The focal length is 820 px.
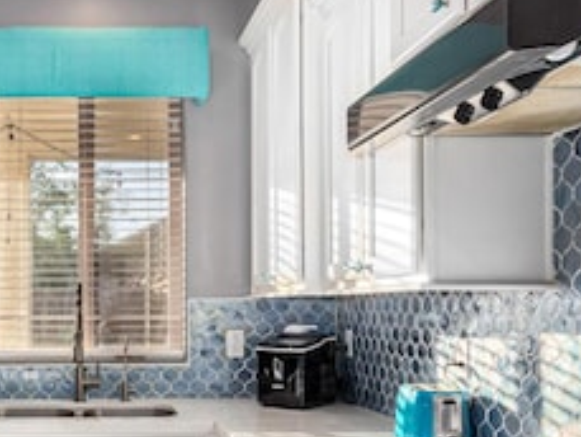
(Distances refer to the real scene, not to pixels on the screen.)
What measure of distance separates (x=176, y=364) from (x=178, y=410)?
36cm

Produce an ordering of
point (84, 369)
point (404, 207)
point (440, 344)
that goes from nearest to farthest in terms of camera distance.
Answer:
point (404, 207) < point (440, 344) < point (84, 369)

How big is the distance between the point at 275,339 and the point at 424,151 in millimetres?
1562

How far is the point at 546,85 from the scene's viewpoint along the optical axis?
5.02ft

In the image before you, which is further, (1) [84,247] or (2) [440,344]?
(1) [84,247]

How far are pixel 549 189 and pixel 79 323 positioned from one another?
75.6 inches

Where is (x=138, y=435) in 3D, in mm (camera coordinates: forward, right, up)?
(2752, -523, -755)

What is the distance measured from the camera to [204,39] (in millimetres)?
3520

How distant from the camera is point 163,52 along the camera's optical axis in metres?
3.47

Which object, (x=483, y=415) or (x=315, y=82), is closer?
(x=483, y=415)

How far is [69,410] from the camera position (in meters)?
3.09

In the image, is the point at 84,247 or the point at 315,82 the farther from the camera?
the point at 84,247

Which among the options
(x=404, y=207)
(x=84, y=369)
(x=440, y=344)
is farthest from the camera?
(x=84, y=369)

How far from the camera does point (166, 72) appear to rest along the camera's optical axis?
11.4 ft

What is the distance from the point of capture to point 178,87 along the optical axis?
3480 mm

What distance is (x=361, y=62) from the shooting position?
2352 millimetres

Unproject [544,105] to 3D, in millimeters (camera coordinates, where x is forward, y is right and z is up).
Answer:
(1736, 456, 204)

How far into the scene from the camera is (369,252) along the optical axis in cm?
228

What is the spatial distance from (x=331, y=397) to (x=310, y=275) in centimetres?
72

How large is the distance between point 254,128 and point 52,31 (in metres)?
0.93

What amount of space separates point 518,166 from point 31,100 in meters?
2.12

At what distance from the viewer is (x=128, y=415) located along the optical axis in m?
3.10

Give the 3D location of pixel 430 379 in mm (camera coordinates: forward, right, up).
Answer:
(2633, 408, -500)
